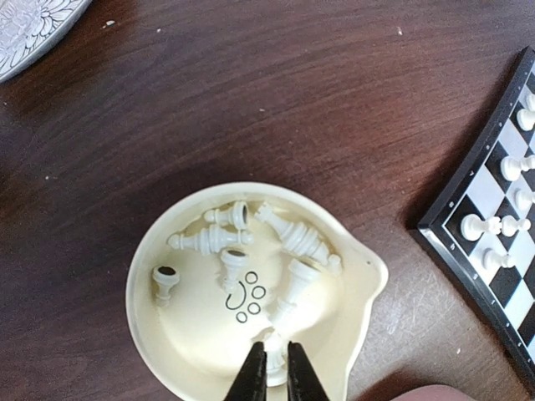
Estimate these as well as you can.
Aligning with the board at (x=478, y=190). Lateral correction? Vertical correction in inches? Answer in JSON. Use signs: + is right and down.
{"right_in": 6, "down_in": -1}
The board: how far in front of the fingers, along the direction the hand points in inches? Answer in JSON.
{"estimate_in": 4}
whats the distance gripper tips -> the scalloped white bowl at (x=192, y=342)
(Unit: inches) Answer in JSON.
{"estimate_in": 3}
